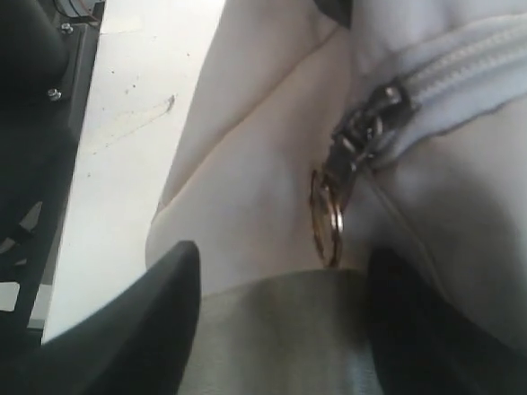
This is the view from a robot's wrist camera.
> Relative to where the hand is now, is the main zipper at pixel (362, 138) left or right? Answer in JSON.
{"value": "right"}
